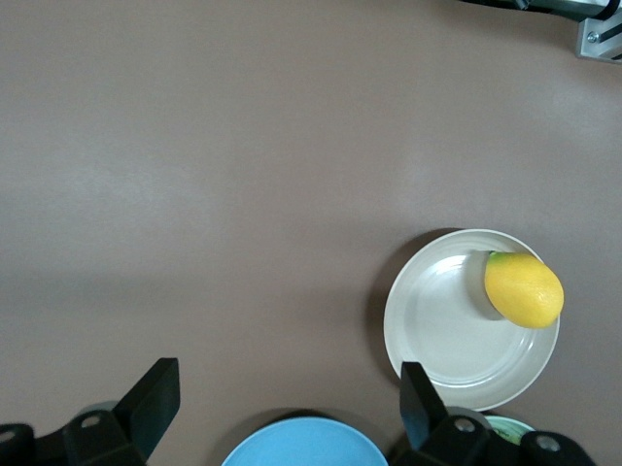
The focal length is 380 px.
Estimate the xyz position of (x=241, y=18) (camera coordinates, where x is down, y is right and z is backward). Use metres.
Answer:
(-0.219, -0.073, -0.375)

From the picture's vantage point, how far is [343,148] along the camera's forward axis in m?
0.394

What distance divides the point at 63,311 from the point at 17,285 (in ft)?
0.160

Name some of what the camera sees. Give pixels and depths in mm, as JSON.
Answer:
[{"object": "blue plate", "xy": [306, 448], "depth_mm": 402}, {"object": "lemon", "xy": [523, 288], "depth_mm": 364}, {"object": "beige plate", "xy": [447, 329], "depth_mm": 411}]

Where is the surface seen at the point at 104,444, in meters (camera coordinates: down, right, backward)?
(0.051, -0.052, -0.092)

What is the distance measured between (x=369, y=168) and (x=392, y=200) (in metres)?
0.042

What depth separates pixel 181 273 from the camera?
38.4 cm

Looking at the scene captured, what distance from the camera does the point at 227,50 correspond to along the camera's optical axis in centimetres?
37.5

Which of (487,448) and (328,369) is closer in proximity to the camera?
(487,448)

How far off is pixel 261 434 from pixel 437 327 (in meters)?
0.219

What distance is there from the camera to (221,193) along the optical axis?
0.384 meters

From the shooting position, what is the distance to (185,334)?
1.275ft

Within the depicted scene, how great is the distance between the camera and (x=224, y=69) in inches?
14.81

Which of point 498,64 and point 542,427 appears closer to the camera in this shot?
point 498,64

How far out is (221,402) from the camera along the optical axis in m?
0.397

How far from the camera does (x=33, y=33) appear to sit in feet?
1.165

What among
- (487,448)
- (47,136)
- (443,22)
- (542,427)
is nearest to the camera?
(487,448)

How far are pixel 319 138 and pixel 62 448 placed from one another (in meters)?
0.340
